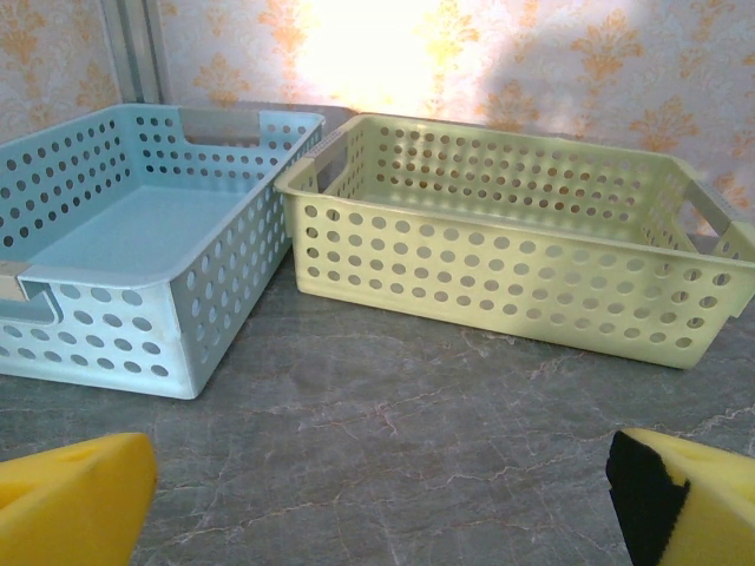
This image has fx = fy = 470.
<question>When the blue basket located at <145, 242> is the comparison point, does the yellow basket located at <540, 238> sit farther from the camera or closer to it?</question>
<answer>closer</answer>
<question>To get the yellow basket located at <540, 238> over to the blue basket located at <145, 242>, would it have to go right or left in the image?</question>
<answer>left</answer>
